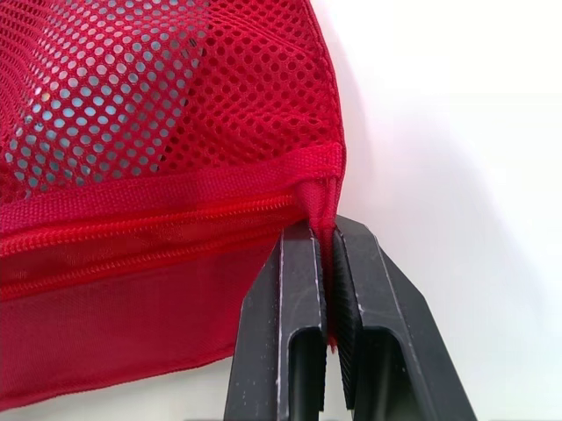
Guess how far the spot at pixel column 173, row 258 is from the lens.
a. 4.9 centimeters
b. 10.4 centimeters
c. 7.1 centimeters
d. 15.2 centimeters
b
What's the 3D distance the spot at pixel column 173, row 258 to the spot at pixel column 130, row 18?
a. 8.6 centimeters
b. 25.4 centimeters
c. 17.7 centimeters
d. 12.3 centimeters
a
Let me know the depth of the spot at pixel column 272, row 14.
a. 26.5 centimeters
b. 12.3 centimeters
b
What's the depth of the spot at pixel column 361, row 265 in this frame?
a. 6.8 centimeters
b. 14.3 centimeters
a
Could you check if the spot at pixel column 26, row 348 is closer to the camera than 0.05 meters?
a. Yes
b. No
b
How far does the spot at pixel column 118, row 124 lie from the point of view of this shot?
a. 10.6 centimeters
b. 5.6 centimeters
a
